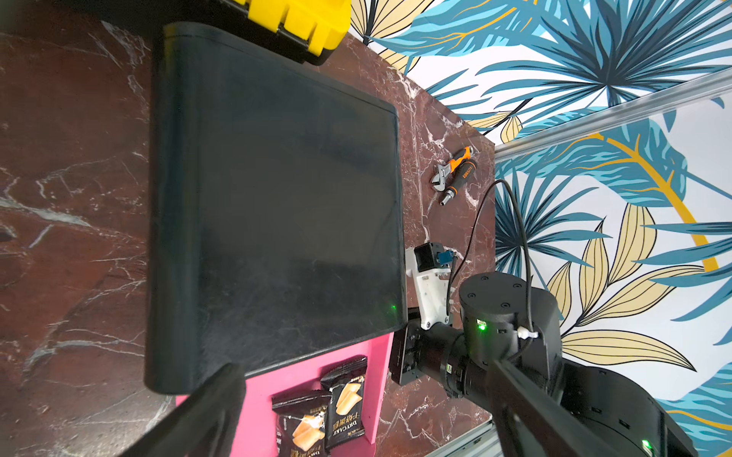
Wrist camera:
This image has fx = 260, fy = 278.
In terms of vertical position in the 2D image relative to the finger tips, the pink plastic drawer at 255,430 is further down.
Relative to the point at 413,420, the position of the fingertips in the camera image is higher.
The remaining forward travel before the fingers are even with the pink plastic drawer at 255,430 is 5.9 cm.
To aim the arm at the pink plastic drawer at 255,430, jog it 9.3 cm to the left and 15.6 cm down.
